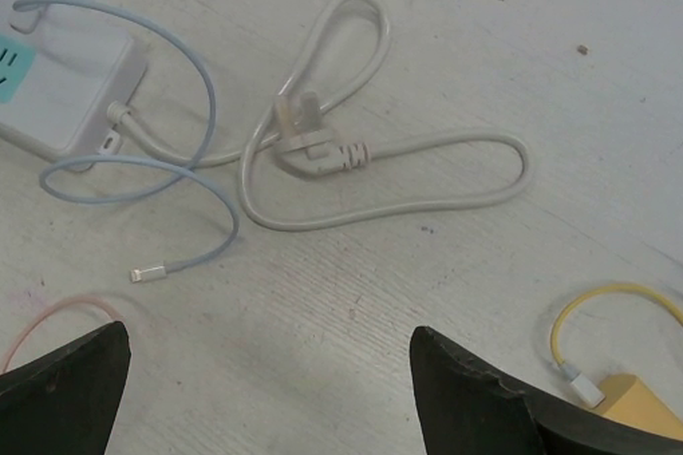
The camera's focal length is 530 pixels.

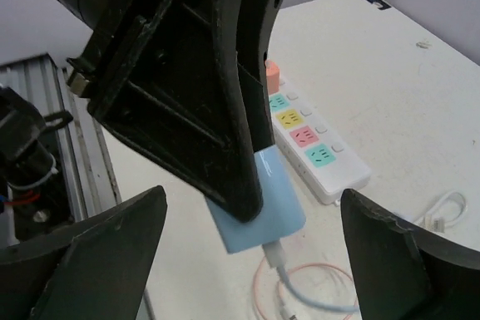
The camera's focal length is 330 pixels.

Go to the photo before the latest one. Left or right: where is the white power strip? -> left
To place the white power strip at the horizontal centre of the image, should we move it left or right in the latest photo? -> left
